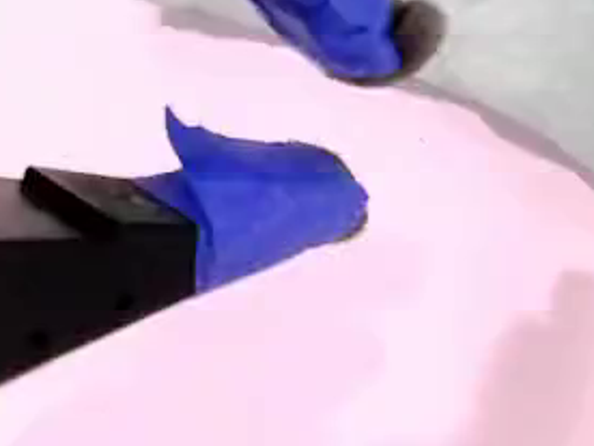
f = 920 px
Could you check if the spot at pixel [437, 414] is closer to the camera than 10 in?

Yes.

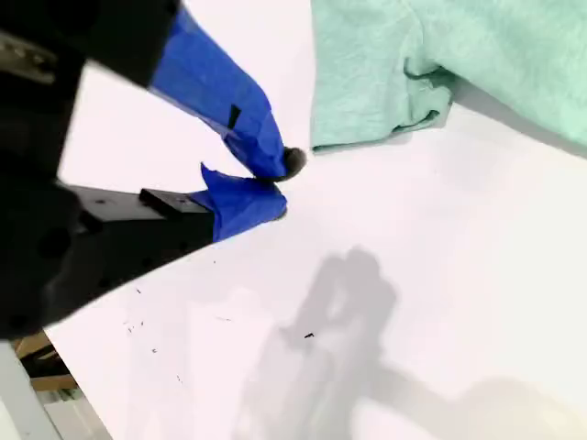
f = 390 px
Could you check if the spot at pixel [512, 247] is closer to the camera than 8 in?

Yes.

